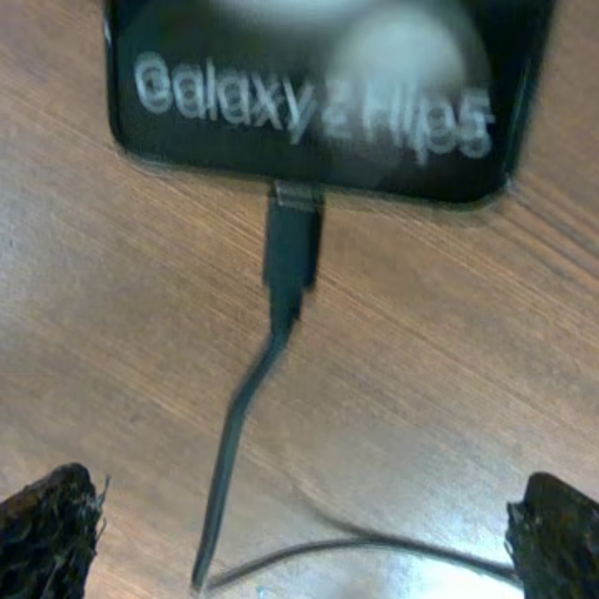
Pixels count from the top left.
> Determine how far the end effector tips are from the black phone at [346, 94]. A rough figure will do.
3in
